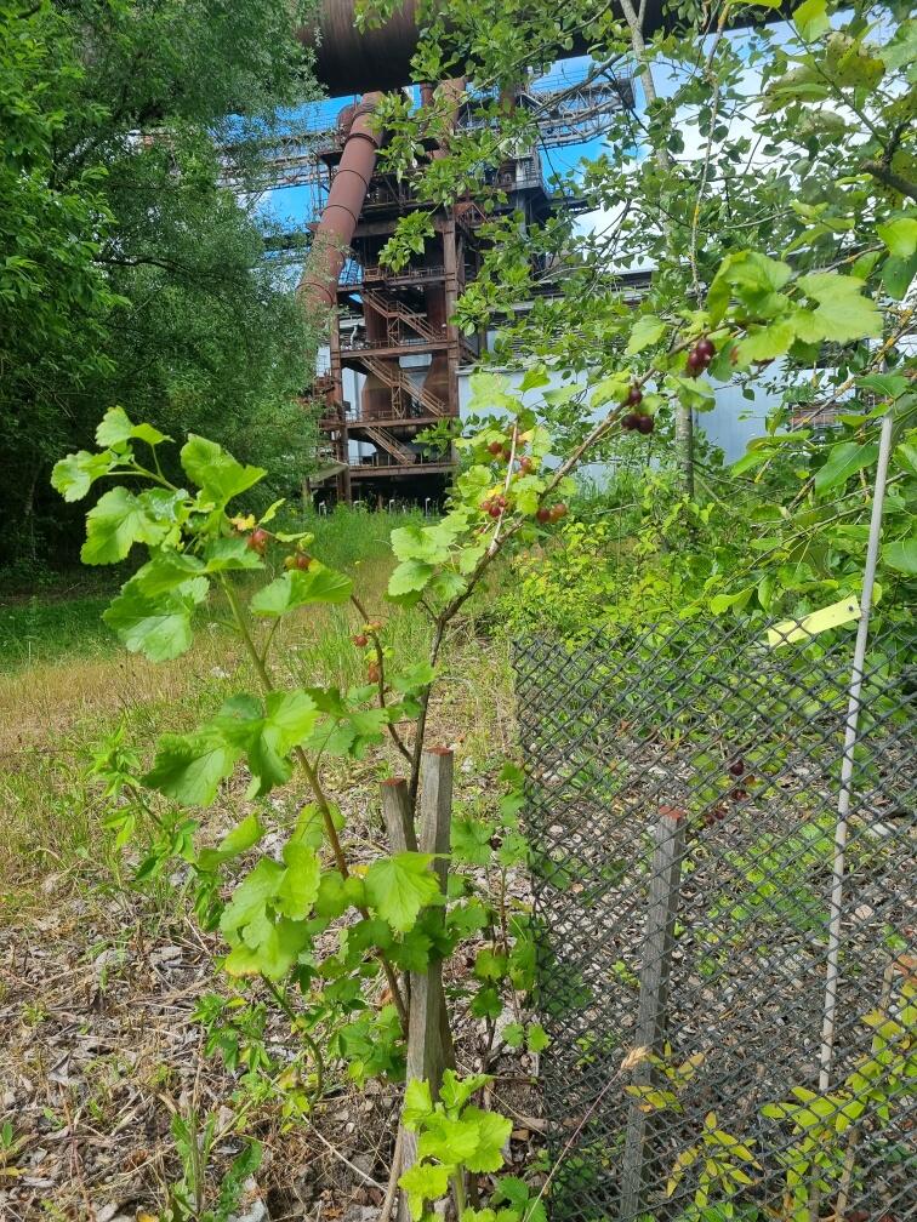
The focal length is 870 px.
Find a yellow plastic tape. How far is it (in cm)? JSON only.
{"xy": [814, 622], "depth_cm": 110.6}
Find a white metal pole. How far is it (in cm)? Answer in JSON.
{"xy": [848, 771], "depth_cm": 111.6}
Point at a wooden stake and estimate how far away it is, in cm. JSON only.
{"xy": [399, 815], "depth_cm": 128.6}
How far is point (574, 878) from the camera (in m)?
1.418
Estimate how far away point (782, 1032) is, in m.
1.289
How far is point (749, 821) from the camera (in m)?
1.226
